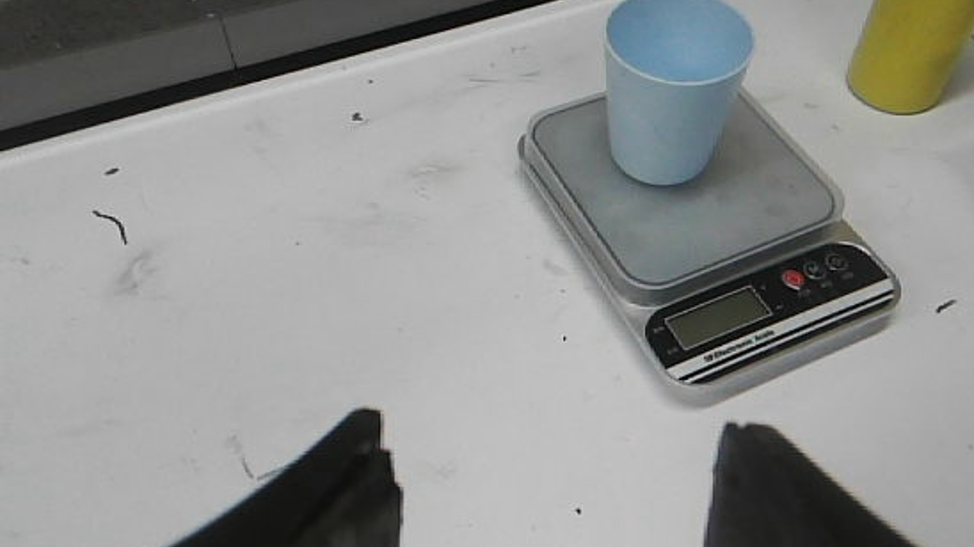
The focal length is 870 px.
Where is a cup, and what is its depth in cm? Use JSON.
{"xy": [678, 45], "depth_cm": 47.3}
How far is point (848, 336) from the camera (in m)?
0.47
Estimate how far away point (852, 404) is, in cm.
44.4
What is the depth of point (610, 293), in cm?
45.8
